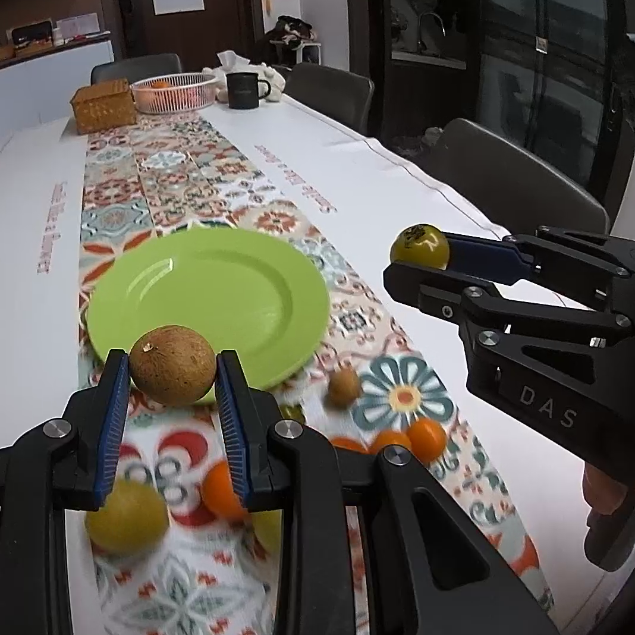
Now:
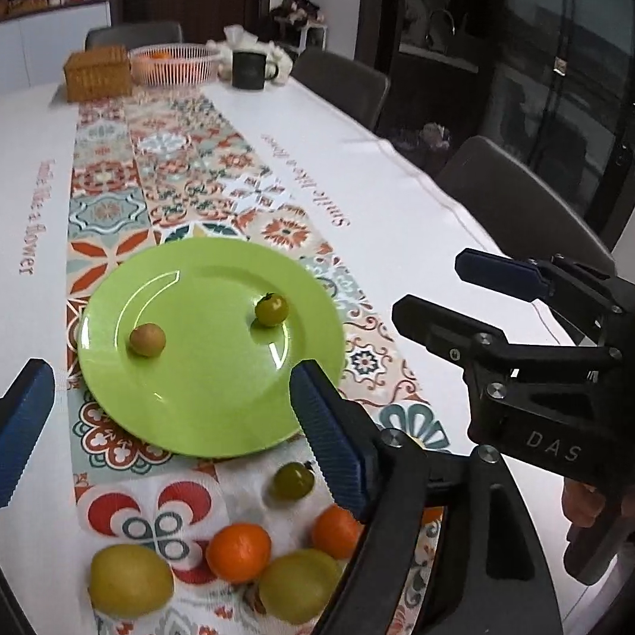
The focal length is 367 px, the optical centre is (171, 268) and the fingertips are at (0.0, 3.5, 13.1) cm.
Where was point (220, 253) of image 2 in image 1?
[214, 240]
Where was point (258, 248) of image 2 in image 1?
[249, 234]
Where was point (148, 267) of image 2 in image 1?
[148, 257]
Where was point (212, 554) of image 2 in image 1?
[208, 496]
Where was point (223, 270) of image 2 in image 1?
[216, 253]
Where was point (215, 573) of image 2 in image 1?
[215, 514]
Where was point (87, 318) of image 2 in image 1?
[94, 301]
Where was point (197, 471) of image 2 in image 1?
[194, 420]
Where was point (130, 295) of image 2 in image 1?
[132, 280]
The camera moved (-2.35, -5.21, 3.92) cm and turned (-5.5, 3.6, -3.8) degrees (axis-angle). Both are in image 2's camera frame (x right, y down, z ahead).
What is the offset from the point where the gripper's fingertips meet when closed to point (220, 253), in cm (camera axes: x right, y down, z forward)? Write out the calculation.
In image 1: (214, 240)
Lens distortion: small
With the camera's turn undone = (214, 240) rotated by (5.5, -3.6, 3.8) degrees = (194, 207)
Disparity in y = 207 - 253 = -46 px
Pixels from centre = 207 - 268 = -61 px
Depth = (focal length × move down - pixels from centre × move ahead) / disparity = (367 × (-5.21) - (-61) × 3.92) / (-46) = (-1912.07 - (-239.12)) / (-46) = -1672.95 / (-46) = 36.4 cm
Right of the camera = (x - centre x) × depth / focal length = (220 - 171) × 36.4 / 367 = 4.9 cm
Down from the camera = (y - centre y) × depth / focal length = (253 - 268) × 36.4 / 367 = -1.5 cm
From the fingertips = (right, down, depth) - fingertips = (4.9, -1.5, 36.4) - (0.0, 3.5, 13.1) = (4.9, -5.0, 23.3) cm
Between the fingers? no
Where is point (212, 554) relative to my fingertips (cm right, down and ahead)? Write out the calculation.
In image 1: (208, 496)
Lens distortion: too large to triangulate
Depth ≈ 15.8 cm
Right of the camera ≈ 2.3 cm
Down from the camera ≈ 16.0 cm
From the fingertips = (right, down, depth) - fingertips = (2.3, 16.0, 15.8) - (0.0, 3.5, 13.1) = (2.3, 12.5, 2.7) cm
Between the fingers? no
